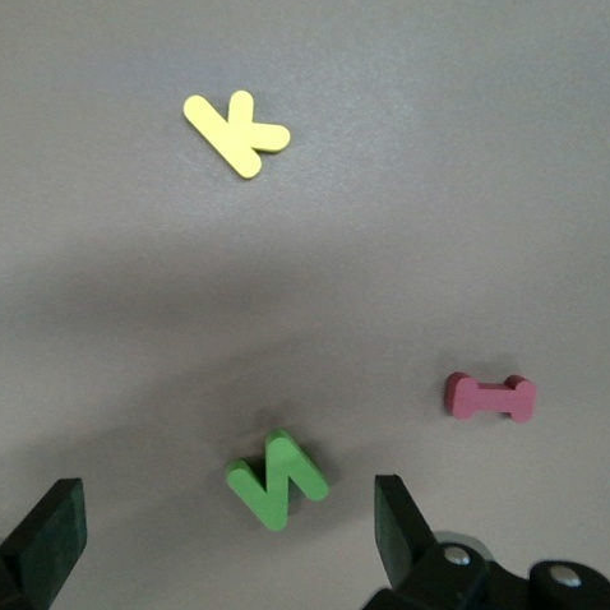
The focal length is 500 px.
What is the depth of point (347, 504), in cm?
19.9
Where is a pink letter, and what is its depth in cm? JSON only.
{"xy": [489, 398], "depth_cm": 18.6}
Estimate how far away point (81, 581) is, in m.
0.200
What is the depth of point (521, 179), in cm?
18.0
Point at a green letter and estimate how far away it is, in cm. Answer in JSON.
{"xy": [278, 479], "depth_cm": 18.8}
